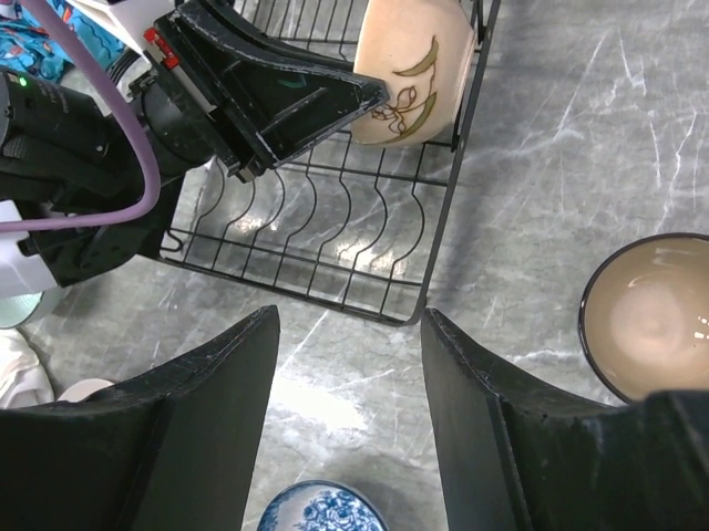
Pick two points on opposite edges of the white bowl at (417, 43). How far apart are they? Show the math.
True span ≈ 7.3 cm
Opposite edges: (353, 70), (467, 74)
Span in pixels = sqrt((467 - 353)^2 + (74 - 70)^2) = 114 px
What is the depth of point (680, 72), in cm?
35.8
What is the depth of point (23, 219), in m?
0.274
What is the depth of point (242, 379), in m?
0.106
